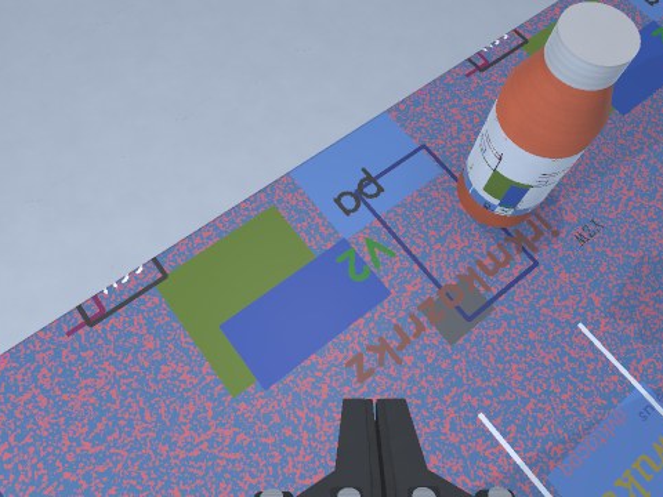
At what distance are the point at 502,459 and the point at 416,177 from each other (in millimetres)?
151

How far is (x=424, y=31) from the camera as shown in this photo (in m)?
1.257

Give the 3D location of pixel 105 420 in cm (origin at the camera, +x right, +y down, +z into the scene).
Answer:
(-10.2, 7.8, 24.6)

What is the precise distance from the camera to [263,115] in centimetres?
115.2

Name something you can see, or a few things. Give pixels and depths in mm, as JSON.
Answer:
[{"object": "bottle", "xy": [547, 115], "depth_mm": 207}]

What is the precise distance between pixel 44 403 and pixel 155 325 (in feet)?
0.190

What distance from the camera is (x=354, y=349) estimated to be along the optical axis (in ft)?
0.857

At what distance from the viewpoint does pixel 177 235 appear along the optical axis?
1040 millimetres

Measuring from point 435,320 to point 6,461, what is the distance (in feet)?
0.671

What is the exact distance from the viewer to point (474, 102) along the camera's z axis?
320mm

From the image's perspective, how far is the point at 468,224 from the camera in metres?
0.289

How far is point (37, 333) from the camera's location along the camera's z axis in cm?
26.1

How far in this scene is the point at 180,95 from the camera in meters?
1.165

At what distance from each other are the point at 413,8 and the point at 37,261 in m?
0.994

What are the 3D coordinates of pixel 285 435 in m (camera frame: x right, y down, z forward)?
(-0.021, 0.086, 0.245)
